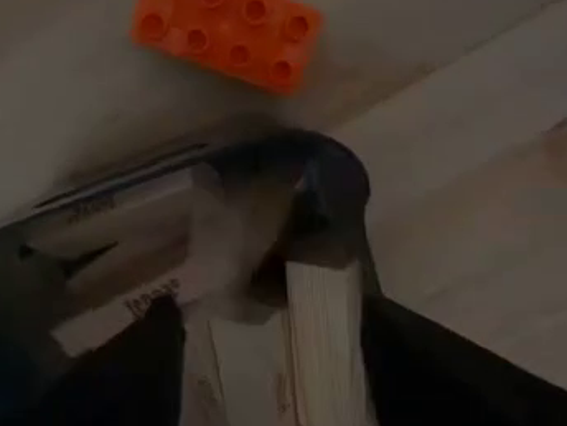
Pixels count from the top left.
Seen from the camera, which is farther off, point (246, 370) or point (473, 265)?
Point (473, 265).
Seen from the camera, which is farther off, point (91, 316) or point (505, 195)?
Point (505, 195).
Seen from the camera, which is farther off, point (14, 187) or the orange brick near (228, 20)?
Point (14, 187).
